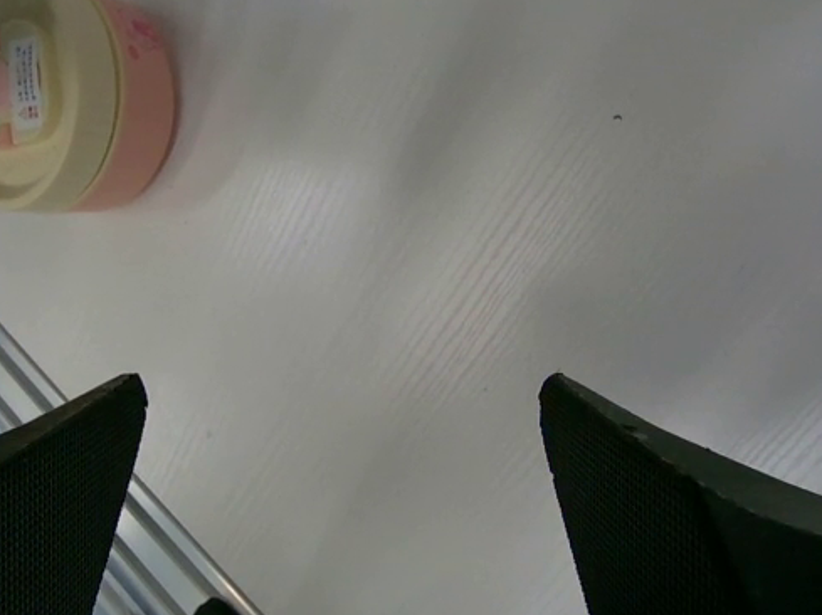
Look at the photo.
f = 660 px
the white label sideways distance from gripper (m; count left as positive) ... 0.146
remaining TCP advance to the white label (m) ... 0.197
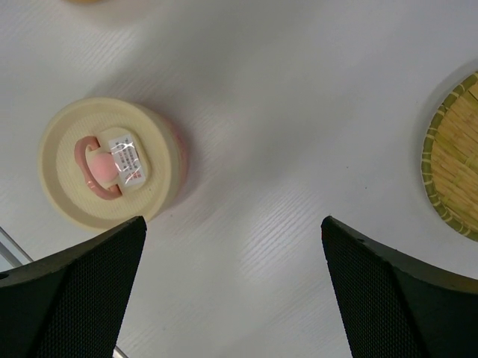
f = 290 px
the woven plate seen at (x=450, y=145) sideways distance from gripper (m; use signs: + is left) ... -0.208
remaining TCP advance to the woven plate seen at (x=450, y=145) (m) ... 0.124
